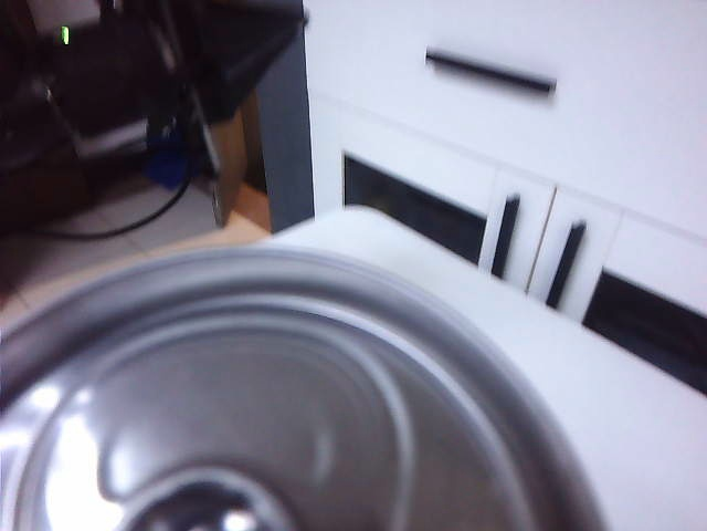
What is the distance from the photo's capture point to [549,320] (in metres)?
0.53

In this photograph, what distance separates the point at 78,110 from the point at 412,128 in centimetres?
43.8

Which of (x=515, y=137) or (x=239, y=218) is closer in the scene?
(x=515, y=137)

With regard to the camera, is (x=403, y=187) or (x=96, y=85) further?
(x=403, y=187)

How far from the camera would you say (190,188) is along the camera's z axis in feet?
7.61

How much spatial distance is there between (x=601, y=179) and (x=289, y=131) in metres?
0.54

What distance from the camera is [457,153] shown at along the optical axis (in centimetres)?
59.9

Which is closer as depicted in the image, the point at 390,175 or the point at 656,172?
the point at 656,172

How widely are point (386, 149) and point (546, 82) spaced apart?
0.25 m

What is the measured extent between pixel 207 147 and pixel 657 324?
1.513ft

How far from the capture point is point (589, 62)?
1.476ft

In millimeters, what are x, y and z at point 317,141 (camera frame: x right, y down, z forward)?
(-66, -192, 785)

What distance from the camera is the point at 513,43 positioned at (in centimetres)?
49.2

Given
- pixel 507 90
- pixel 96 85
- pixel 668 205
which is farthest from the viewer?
pixel 507 90

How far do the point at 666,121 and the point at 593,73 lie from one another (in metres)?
0.07

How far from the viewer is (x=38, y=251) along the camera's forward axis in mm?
1918

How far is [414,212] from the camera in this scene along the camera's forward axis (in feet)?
2.29

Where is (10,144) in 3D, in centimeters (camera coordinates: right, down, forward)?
(-17.2, -5.9, 24.8)

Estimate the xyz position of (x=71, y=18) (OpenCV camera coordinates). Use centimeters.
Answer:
(-104.3, -88.7, 181.7)

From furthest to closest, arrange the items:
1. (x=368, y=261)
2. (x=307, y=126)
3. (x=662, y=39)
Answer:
(x=307, y=126) → (x=368, y=261) → (x=662, y=39)

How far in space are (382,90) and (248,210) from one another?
5.127 feet

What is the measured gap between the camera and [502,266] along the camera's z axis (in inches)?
24.05

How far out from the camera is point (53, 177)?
2.07 m
